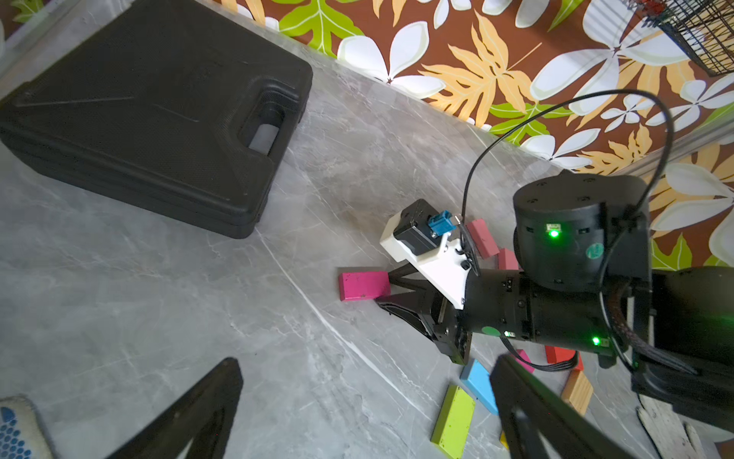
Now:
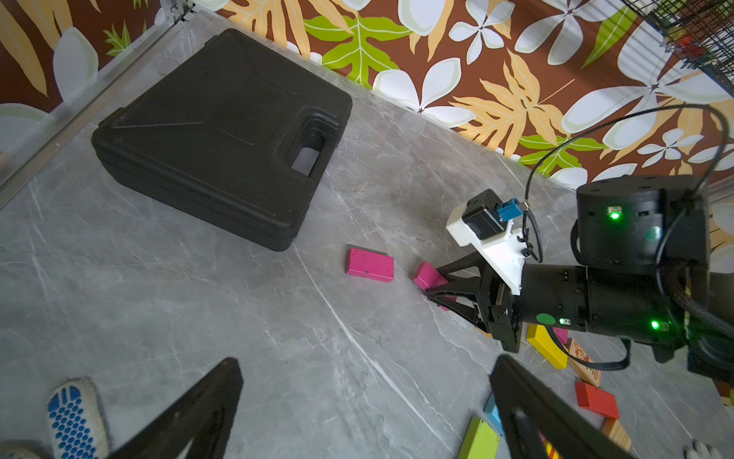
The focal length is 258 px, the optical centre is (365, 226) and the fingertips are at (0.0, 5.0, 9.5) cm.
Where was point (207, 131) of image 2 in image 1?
[140, 108]
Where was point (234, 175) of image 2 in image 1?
[178, 157]
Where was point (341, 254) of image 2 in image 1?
[310, 237]
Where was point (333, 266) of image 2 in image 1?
[302, 250]
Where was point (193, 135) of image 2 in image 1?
[123, 113]
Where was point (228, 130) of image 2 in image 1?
[166, 106]
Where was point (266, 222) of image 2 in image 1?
[220, 208]
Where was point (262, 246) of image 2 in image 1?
[220, 234]
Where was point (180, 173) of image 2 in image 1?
[109, 158]
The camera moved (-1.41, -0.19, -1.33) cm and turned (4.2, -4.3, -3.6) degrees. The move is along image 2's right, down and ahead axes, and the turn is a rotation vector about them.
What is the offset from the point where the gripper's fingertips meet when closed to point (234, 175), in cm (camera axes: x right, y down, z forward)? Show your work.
In image 1: (178, 157)
Lens distortion: small, but non-square pixels can throw off triangulation
Estimated depth ≈ 24.7 cm
Right of the camera ≈ -12.5 cm
Down from the camera ≈ -4.6 cm
From the fingertips = (right, down, depth) - fingertips = (-12.5, -4.6, 24.7) - (0.0, 5.0, 9.5) = (-12.5, -9.6, 15.2) cm
Between the fingers? no
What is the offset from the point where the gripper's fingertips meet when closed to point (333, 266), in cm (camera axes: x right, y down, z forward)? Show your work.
In image 1: (302, 250)
Lens distortion: small
Without the rotation = (302, 250) rotated by (-4.2, 4.3, 3.6) degrees = (320, 265)
Disparity in x = 320 - 333 = -13 px
Pixels from centre = 320 - 365 = -45 px
Depth = (focal length × move right - pixels from centre × move ahead) / disparity = (258 × (-1.41) - (-45) × (-1.33)) / (-13) = (-363.78 - 59.85) / (-13) = -423.63 / (-13) = 32.6 cm
Right of the camera ≈ -4.0 cm
Down from the camera ≈ 4.8 cm
From the fingertips = (right, down, depth) - fingertips = (-4.0, 4.8, 32.6) - (0.0, 5.0, 9.5) = (-4.0, -0.2, 23.1) cm
Between the fingers? no
